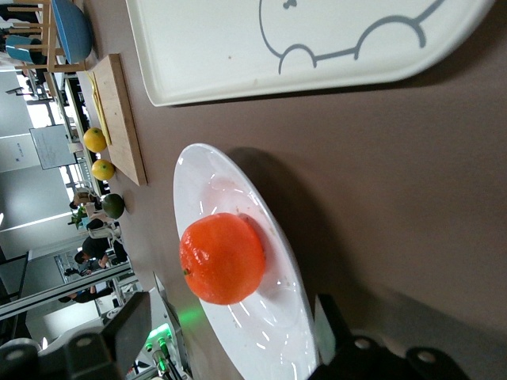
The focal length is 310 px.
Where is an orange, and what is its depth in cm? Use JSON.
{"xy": [223, 260], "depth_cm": 22.1}
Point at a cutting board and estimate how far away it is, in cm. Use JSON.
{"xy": [127, 150], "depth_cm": 59.2}
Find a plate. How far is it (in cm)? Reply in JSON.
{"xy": [264, 332], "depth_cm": 27.2}
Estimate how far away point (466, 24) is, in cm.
9.7
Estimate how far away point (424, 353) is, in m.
0.098
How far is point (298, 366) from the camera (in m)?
0.217
